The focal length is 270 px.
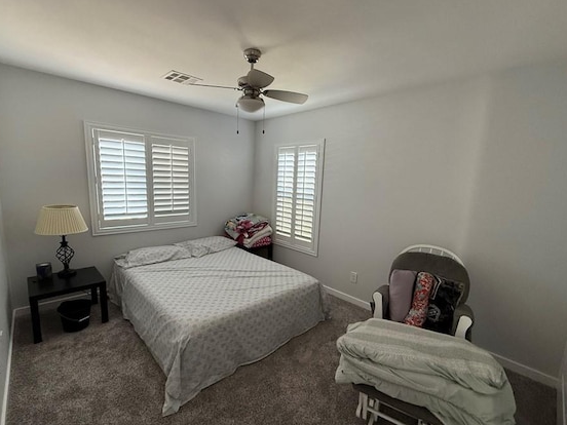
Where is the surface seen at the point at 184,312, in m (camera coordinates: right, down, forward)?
(-0.77, 0.78, 2.03)

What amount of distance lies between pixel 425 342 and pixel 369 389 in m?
0.43

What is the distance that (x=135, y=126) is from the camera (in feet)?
10.6

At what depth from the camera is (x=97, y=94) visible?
9.64ft

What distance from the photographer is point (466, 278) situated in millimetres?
2115

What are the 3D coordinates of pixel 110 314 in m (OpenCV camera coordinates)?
(-1.85, 1.09, 2.80)

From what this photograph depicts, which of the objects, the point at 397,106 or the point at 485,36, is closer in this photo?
the point at 485,36

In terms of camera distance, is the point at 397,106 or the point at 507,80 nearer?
the point at 507,80

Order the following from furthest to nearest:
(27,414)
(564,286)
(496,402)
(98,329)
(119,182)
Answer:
1. (119,182)
2. (98,329)
3. (564,286)
4. (27,414)
5. (496,402)

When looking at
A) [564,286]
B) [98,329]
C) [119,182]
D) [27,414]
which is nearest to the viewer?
[27,414]

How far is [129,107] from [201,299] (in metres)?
2.45

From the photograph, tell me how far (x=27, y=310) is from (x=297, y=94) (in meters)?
3.45

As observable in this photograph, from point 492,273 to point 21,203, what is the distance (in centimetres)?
442

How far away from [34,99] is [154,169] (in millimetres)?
1248

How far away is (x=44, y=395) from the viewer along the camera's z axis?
177 centimetres

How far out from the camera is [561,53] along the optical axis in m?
1.87

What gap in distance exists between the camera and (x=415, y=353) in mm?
1459

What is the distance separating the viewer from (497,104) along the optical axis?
220 centimetres

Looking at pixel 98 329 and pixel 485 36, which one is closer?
pixel 485 36

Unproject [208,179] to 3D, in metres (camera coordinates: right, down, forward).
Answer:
(-1.13, -0.49, 3.97)

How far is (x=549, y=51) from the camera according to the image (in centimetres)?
185

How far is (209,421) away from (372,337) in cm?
116

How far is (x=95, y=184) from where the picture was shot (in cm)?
299
